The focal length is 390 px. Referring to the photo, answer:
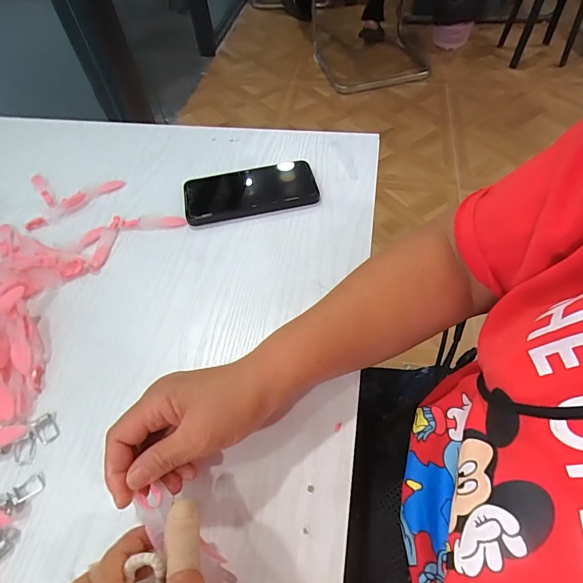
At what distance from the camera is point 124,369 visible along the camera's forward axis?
1.165 ft

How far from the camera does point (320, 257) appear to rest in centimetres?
41.6

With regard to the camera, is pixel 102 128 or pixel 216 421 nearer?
pixel 216 421

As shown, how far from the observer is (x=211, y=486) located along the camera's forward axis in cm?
29.6

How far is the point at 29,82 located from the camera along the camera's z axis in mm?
1671

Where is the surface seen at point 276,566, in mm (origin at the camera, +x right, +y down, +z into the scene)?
(-10, 186, 263)

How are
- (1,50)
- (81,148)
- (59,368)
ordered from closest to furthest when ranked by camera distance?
(59,368) < (81,148) < (1,50)

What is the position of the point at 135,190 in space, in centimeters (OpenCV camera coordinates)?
(-20.6, -13.3, 51.4)

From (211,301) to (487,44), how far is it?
194.9cm

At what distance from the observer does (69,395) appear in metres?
0.342

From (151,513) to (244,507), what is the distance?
6.7 centimetres

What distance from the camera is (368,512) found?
0.332 metres

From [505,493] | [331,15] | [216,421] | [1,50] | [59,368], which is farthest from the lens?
[331,15]

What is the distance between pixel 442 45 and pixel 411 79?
18.0 cm

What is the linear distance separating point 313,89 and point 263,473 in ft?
6.631

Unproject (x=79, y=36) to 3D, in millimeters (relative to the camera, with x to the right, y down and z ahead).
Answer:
(-854, -1029, 1571)

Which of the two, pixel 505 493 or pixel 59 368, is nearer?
pixel 505 493

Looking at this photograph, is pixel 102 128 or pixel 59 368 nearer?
pixel 59 368

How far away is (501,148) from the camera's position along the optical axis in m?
1.450

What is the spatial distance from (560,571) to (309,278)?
284 mm

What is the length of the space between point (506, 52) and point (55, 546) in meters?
2.092

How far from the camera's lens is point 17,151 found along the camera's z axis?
566mm

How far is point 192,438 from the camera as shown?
0.248 m
